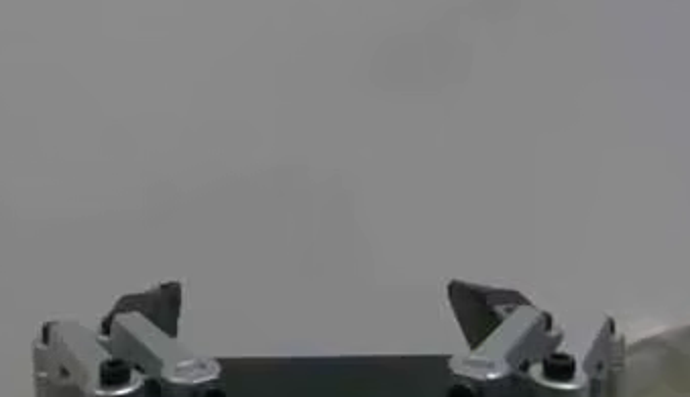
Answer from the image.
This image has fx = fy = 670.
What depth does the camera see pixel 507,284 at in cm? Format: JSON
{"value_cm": 62.8}
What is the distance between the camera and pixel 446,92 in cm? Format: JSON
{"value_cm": 60.4}
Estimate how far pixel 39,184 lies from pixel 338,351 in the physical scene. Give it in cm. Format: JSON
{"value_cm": 30.8}
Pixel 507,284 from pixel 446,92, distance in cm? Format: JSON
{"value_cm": 18.0}
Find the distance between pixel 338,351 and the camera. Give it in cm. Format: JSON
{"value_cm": 62.1}
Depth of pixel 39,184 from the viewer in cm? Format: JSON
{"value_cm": 57.8}
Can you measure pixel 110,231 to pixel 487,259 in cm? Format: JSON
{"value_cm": 33.9}
